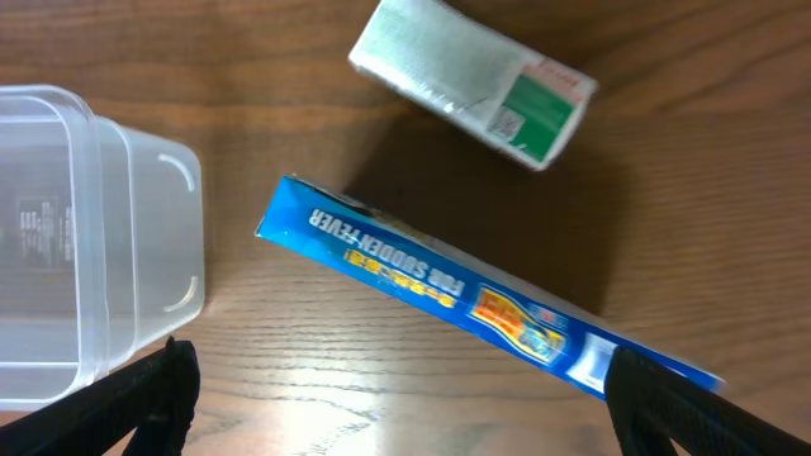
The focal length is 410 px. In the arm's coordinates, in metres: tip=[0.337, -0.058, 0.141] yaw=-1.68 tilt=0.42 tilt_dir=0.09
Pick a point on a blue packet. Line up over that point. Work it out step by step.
Blue packet: at (325, 226)
Where the gripper would land: (425, 279)
Gap right in the image ≈ -0.031 m
Gap up in the image ≈ 0.034 m
Image right, in the arm's axes = (cos(yaw), sin(yaw)) = (cos(-1.68), sin(-1.68)) = (-0.109, -0.994)
Image up, in the arm's axes = (-sin(yaw), cos(yaw)) = (0.994, -0.109)
Move = gap right × image right + gap up × image up = -0.031 × (-0.109, -0.994) + 0.034 × (0.994, -0.109) = (0.037, 0.027) m
New position = tip + move = (0.337, -0.058) + (0.037, 0.027) = (0.374, -0.031) m
Distance to move = √(0.037² + 0.027²) = 0.046 m
Lined up already (within 0.02 m)? 0.046 ≥ 0.02, so no
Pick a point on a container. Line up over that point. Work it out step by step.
Container: at (103, 278)
Where the gripper would land: (425, 279)
Gap right in the image ≈ -0.131 m
Gap up in the image ≈ 0.012 m
Image right, in the arm's axes = (cos(yaw), sin(yaw)) = (cos(-1.68), sin(-1.68)) = (-0.109, -0.994)
Image up, in the arm's axes = (-sin(yaw), cos(yaw)) = (0.994, -0.109)
Move = gap right × image right + gap up × image up = -0.131 × (-0.109, -0.994) + 0.012 × (0.994, -0.109) = (0.026, 0.129) m
New position = tip + move = (0.337, -0.058) + (0.026, 0.129) = (0.363, 0.071) m
Distance to move = √(0.026² + 0.129²) = 0.132 m
Lined up already (within 0.02 m)? 0.132 ≥ 0.02, so no
